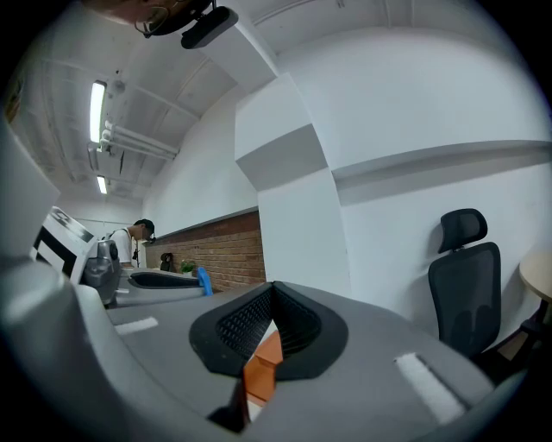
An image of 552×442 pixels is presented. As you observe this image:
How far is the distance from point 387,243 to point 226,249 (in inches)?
46.45

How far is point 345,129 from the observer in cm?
52.9

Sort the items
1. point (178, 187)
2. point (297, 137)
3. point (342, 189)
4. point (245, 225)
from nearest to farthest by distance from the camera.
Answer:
point (297, 137), point (342, 189), point (245, 225), point (178, 187)

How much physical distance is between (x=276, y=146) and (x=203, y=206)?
0.920 meters

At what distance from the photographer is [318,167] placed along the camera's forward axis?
1.820 feet

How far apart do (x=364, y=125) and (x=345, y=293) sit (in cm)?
78.2

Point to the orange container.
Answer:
(260, 367)

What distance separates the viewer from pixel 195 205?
3.989ft

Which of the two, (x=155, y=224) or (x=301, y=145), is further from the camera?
(x=155, y=224)

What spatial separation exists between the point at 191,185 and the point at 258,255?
114.1 centimetres

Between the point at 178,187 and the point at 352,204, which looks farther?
the point at 178,187

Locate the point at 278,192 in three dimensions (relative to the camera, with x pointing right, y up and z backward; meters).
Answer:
(0.012, 0.138, -0.666)

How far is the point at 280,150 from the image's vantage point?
54.2 cm

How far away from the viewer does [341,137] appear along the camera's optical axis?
0.537 m

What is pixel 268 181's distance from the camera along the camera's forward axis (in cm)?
67.5

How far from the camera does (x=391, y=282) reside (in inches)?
19.71

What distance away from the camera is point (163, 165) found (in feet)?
7.639

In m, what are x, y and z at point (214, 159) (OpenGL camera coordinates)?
(-0.590, 0.569, -1.119)
